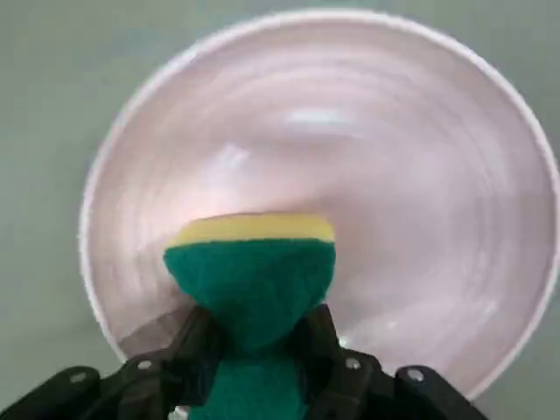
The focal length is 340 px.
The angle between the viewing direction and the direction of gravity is 17°.
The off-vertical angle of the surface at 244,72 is 46°.
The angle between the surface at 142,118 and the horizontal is 58°.
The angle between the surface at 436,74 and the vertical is 42°.
